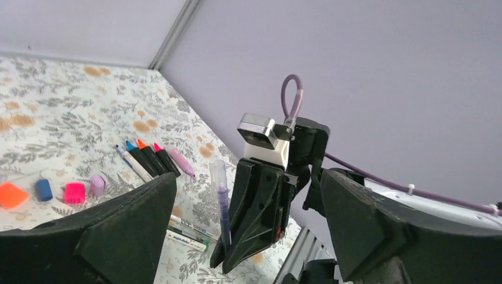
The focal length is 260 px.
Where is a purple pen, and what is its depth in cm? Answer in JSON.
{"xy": [173, 152], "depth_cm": 61.3}
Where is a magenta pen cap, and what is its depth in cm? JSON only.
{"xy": [98, 183], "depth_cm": 40.2}
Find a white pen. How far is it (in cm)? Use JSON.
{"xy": [138, 168], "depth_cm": 51.0}
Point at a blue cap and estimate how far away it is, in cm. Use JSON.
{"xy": [42, 186], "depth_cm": 37.2}
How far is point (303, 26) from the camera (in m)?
0.681
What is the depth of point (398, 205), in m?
0.093
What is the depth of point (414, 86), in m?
0.599
